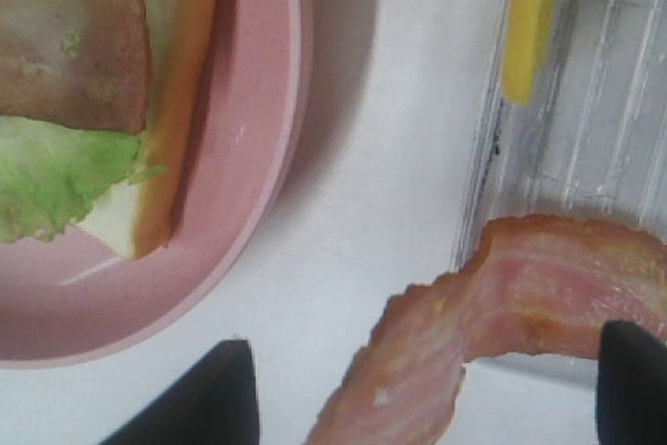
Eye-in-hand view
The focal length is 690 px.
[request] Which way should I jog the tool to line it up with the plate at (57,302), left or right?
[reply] left
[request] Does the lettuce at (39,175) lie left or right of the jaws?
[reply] left
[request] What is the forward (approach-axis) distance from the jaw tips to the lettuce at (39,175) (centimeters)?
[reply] approximately 8.9 cm
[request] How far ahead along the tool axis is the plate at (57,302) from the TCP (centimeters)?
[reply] approximately 10.1 cm
